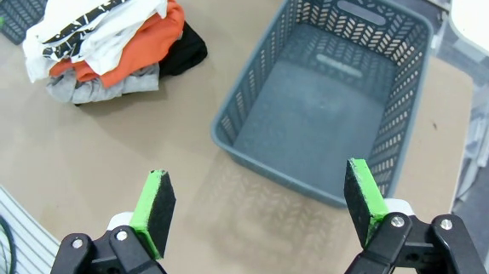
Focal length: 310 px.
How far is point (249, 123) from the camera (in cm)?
47.5
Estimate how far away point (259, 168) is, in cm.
36.6
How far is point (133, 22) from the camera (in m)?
0.373
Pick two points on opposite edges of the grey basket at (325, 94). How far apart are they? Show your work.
Actual size ≈ 22.0 cm
Edge pixels: (252, 55), (411, 127)
Size in pixels = √((411 - 252)² + (127 - 55)²) = 175 px
